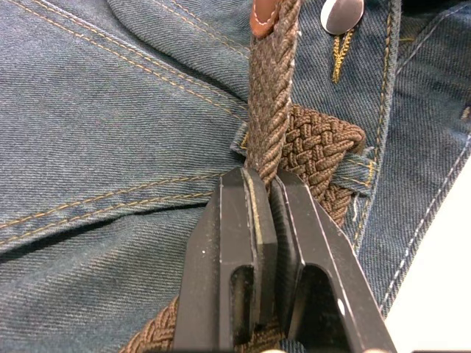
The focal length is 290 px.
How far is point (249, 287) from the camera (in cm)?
5.8
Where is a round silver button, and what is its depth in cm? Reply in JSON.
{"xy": [343, 12], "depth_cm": 10.8}
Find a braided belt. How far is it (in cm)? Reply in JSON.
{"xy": [271, 95], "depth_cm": 7.8}
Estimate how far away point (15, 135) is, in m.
0.101
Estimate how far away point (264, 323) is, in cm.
6.8
